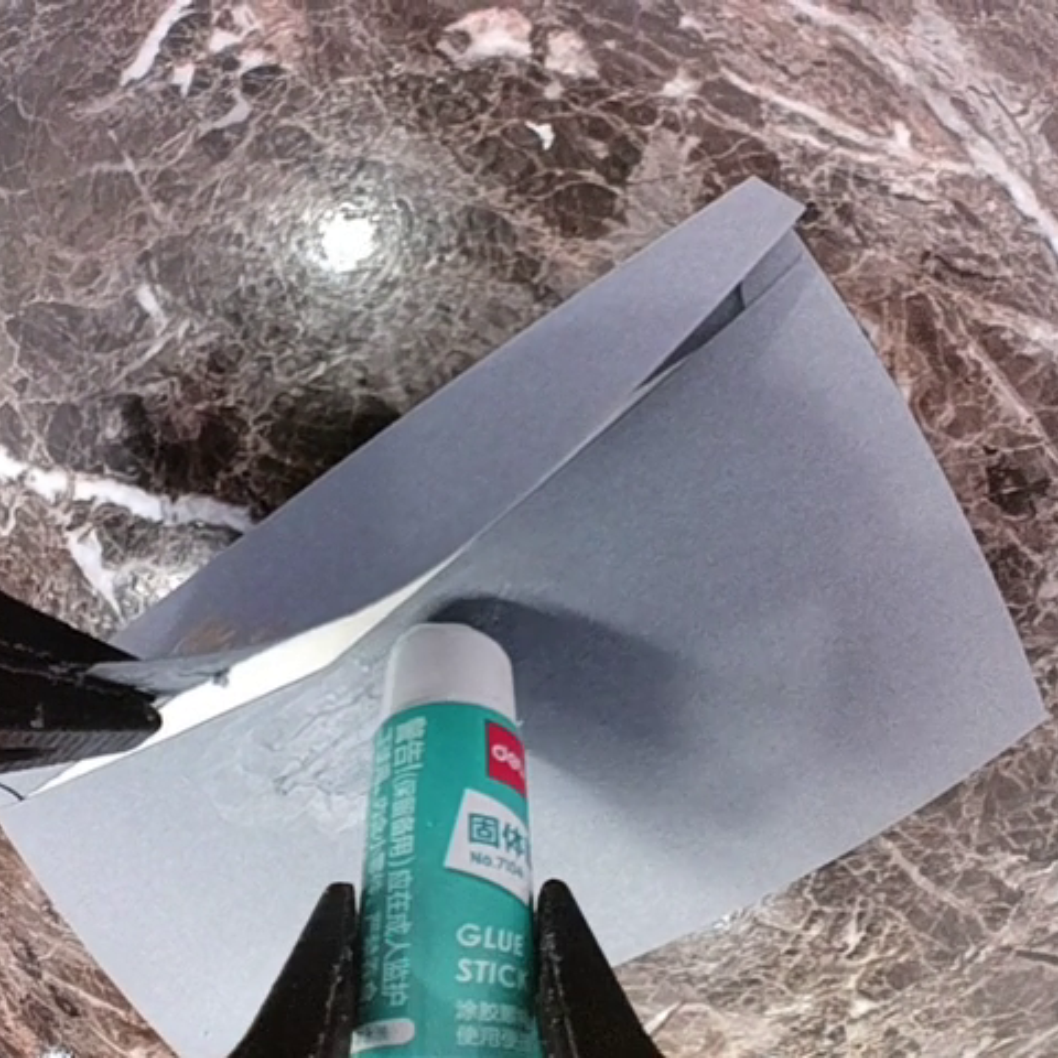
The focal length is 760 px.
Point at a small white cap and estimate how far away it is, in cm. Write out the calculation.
Pixel: (441, 662)
Opposite edges: (385, 668), (511, 674)
Apparent span = √((511 − 385)² + (674 − 668)²) = 126 px
Real span ≈ 2.0 cm
Depth = focal length × real span ÷ apparent span = 760 × 2.0 ÷ 126 = 12.1 cm
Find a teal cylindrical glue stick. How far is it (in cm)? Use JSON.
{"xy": [446, 904], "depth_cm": 8.0}
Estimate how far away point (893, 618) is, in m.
0.111
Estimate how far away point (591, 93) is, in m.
0.113
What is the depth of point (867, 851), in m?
0.117
